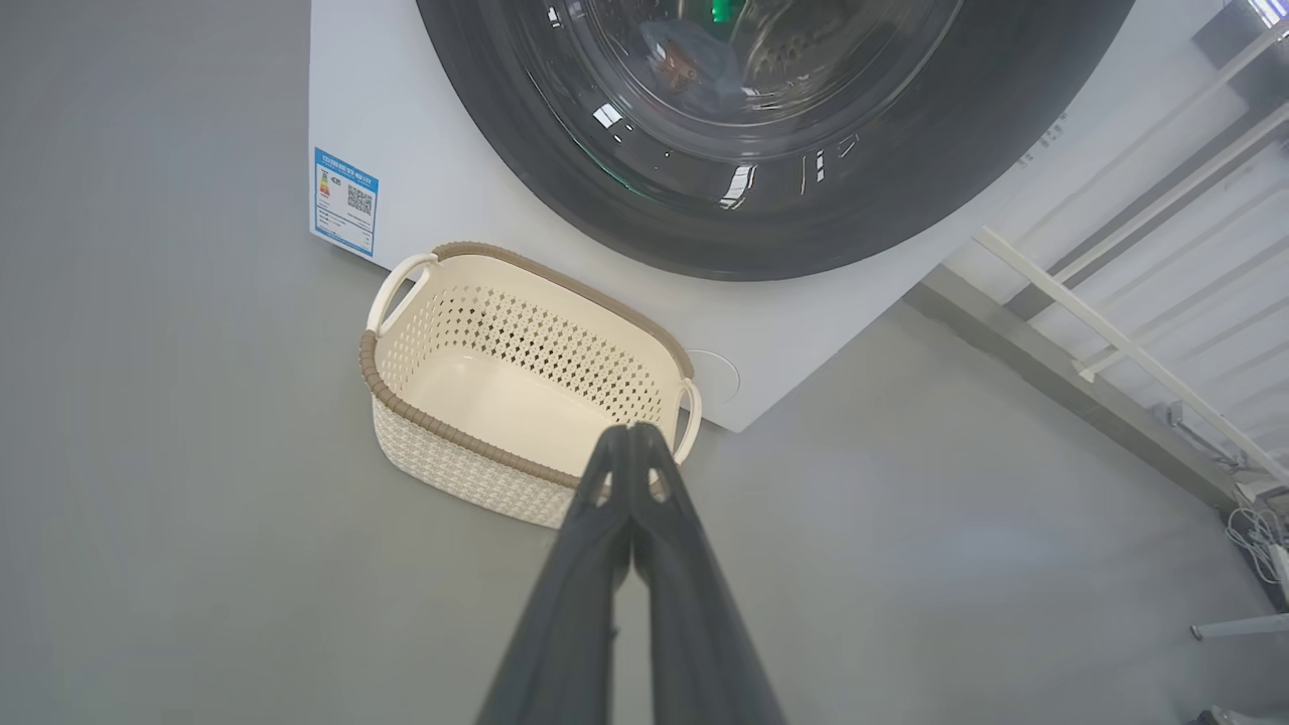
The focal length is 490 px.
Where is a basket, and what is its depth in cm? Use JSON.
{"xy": [512, 364], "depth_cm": 54.9}
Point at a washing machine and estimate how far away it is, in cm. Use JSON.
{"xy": [740, 157], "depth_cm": 40.5}
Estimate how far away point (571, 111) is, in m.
0.379
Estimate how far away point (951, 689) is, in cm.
57.7
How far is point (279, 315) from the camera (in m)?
0.461
